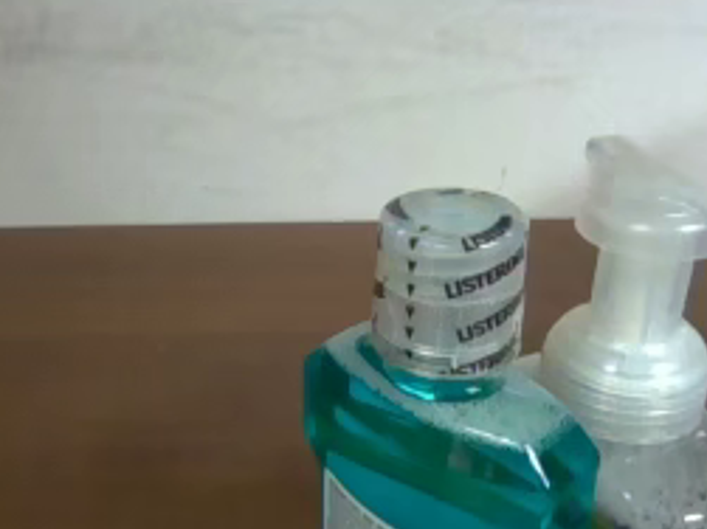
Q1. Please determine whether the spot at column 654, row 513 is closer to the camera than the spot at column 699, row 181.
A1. Yes.

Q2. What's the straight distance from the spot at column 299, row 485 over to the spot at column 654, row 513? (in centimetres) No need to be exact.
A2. Roughly 18 cm.

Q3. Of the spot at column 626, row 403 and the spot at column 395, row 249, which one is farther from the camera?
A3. The spot at column 626, row 403.

